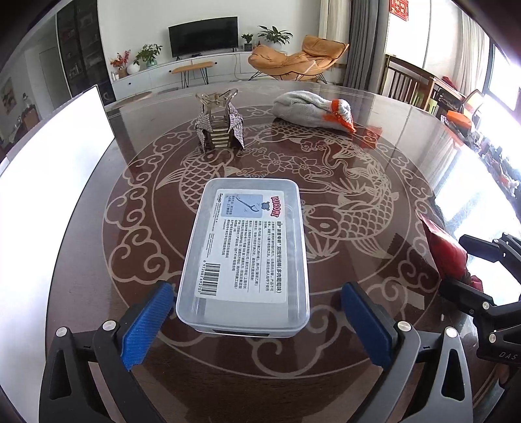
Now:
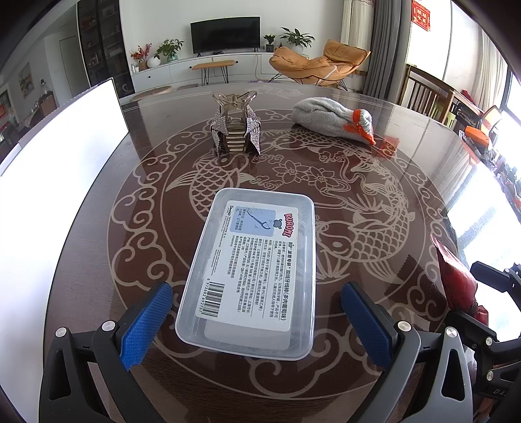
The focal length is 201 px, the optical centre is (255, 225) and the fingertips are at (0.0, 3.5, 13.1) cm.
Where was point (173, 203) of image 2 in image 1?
[164, 200]
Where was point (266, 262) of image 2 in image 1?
[258, 241]
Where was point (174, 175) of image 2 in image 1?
[163, 174]
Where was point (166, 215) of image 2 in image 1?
[158, 211]
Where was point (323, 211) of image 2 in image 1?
[309, 196]
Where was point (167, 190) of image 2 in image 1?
[157, 188]
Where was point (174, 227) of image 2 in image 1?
[167, 222]
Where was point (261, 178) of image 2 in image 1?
[247, 170]
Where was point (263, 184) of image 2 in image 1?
[249, 175]
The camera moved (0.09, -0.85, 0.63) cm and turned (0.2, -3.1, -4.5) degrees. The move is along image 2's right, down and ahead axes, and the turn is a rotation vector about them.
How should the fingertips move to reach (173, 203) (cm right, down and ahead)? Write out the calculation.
In image 1: (164, 200)
Lens distortion: small
Without the rotation = (164, 200) rotated by (-0.2, 3.1, 4.5) degrees = (179, 195)
Shift in y = 195 − 203 = -8 px, too small to triangulate
Estimated depth ≈ 15.4 cm
Right of the camera ≈ -6.7 cm
Down from the camera ≈ -1.8 cm
From the fingertips = (right, down, depth) − fingertips = (-6.7, -1.8, 15.4) − (0.0, 3.5, 13.1) = (-6.7, -5.3, 2.3) cm
Would the fingertips close on that exact spot? no
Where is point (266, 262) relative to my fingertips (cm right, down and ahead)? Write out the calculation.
In image 1: (258, 241)
Lens distortion: small
Without the rotation = (258, 241) rotated by (-0.2, 3.1, 4.5) degrees = (268, 242)
Shift in y = 242 − 262 = -20 px
Pixels from centre = 242 − 225 = 17 px
Depth = (focal length × move down − pixels from centre × move ahead) ÷ shift = (201 × (-0.85) − 17 × 0.63) ÷ (-20) = (-170.85 − 10.71) ÷ (-20) = -181.56 ÷ (-20) = 9.1 cm
Right of the camera = (x − centre x) × depth ÷ focal length = (266 − 255) × 9.1 ÷ 201 = 0.5 cm
Down from the camera = (y − centre y) × depth ÷ focal length = (262 − 225) × 9.1 ÷ 201 = 1.7 cm
From the fingertips = (right, down, depth) − fingertips = (0.5, 1.7, 9.1) − (0.0, 3.5, 13.1) = (0.5, -1.8, -4.0) cm
Would the fingertips close on that exact spot? no
